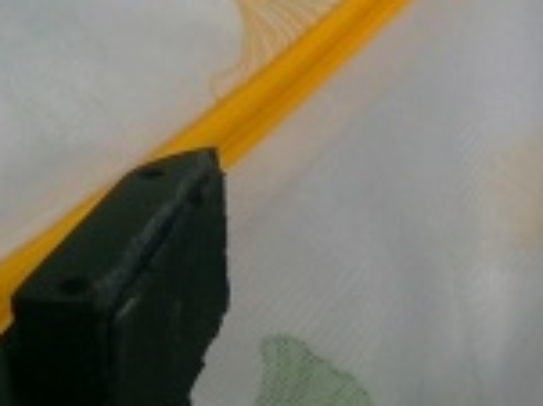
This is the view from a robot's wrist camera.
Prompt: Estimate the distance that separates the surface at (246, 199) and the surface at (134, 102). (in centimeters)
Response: They're about 3.2 cm apart.

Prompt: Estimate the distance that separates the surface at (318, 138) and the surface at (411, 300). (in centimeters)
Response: They're about 3.9 cm apart.

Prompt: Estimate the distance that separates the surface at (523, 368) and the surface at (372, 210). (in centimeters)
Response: They're about 4.0 cm apart.

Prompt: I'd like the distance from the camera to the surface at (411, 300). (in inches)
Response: Looks like 5.5 in.

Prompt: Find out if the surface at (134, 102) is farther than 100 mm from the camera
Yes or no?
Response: yes

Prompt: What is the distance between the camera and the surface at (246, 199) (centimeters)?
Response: Roughly 15.0 cm.

